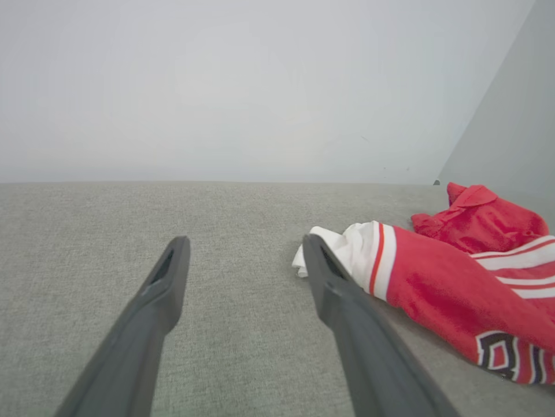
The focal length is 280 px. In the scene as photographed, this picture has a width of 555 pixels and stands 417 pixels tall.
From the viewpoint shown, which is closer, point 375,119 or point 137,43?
point 137,43

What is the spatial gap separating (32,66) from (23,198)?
0.670 feet

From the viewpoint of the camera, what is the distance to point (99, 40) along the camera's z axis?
1.158 feet

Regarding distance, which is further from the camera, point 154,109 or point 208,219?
point 154,109

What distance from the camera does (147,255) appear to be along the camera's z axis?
23.7cm

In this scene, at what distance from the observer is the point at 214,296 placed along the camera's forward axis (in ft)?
0.710

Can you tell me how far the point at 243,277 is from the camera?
0.237 metres

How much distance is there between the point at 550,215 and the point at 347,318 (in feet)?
1.754

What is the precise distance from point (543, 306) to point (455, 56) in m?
0.527

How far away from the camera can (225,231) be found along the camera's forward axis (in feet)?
0.921

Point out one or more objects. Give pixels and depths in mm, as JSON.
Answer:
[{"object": "pale wall", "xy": [168, 87], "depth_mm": 421}]

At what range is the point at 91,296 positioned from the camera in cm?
19.6

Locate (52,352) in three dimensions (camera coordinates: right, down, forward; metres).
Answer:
(-0.138, 0.089, 0.161)

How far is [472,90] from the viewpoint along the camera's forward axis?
0.640m

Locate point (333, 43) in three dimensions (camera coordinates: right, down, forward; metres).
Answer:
(0.091, -0.268, 0.467)

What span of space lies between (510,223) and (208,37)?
16.93 inches

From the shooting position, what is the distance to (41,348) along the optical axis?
0.162 meters
